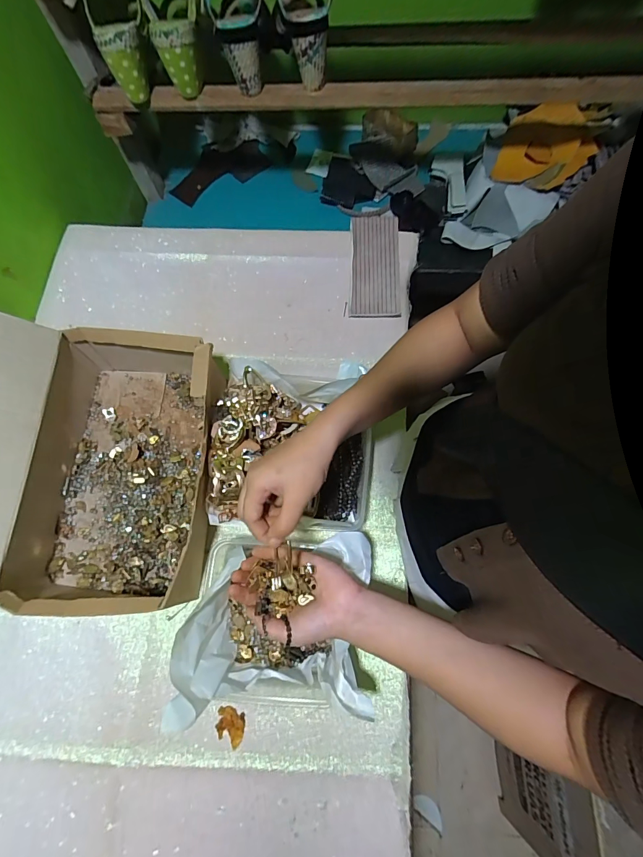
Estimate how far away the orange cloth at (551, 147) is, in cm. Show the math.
Edge pixels: (500, 147), (597, 147)
True size ≈ 18.7 cm
Size in pixels = 597 − 500 = 97 px
Focal length ≈ 380 px
Depth = focal length × true size ÷ size in pixels = 380 × 18.7 ÷ 97 = 73.3 cm
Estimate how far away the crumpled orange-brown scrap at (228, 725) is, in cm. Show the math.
Edge pixels: (232, 706), (232, 749)
True size ≈ 5.1 cm
Size in pixels = 749 − 706 = 43 px
Depth = focal length × true size ÷ size in pixels = 380 × 5.1 ÷ 43 = 45.1 cm
